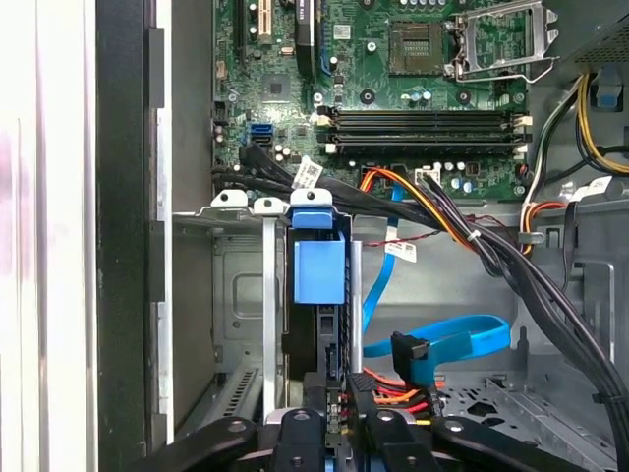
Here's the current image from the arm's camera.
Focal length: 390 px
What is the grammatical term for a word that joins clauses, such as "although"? Such a word is called a conjunction.
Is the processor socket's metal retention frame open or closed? It is open.
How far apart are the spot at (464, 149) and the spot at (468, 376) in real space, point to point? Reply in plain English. The distance is about 18.2 cm.
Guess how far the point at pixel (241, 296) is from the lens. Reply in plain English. Around 31.7 cm.
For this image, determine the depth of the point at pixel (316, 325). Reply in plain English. It's about 16.8 cm away.
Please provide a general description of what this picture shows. The picture shows the inside of an opened desktop computer case, with a green circuit board, bundled cables and blue plastic parts, and a black gripper at the bottom edge.
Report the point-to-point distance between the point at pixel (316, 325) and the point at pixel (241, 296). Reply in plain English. roughly 16.1 cm
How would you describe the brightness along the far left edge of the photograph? The far left edge is very bright and appears washed out.
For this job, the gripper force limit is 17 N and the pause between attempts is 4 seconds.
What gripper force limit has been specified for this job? 17 N
